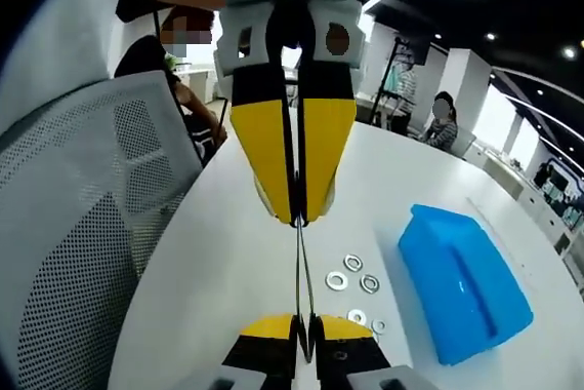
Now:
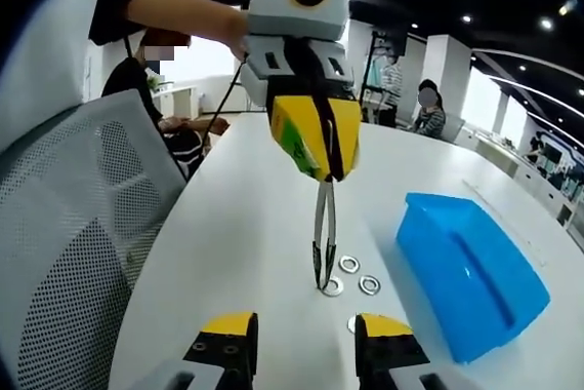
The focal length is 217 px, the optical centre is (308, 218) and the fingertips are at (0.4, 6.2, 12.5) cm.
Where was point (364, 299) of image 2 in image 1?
[363, 296]
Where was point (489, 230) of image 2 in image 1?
[484, 248]
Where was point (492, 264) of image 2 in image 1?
[483, 279]
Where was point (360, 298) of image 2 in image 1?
[360, 294]
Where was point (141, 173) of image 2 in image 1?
[159, 150]
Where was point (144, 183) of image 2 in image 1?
[161, 159]
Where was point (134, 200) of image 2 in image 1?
[150, 176]
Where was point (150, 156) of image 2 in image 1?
[168, 134]
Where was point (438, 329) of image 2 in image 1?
[427, 332]
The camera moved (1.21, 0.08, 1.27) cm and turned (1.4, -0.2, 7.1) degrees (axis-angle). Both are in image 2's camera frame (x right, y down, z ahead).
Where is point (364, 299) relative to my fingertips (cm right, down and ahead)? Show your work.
Same point in image 1: (363, 296)
Lens distortion: too large to triangulate
Depth by eye ≈ 15.9 cm
Right of the camera ≈ 4.4 cm
Down from the camera ≈ 6.4 cm
Offset = (right, down, depth) − fingertips = (4.4, 6.4, 15.9) − (0.4, 6.2, 12.5) = (4.0, 0.2, 3.4) cm
Between the fingers? no
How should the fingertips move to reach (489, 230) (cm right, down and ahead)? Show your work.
Same point in image 1: (484, 248)
Lens distortion: too large to triangulate
Depth by eye ≈ 19.0 cm
Right of the camera ≈ 21.4 cm
Down from the camera ≈ 1.5 cm
Offset = (right, down, depth) − fingertips = (21.4, 1.5, 19.0) − (0.4, 6.2, 12.5) = (21.0, -4.7, 6.5) cm
Between the fingers? no
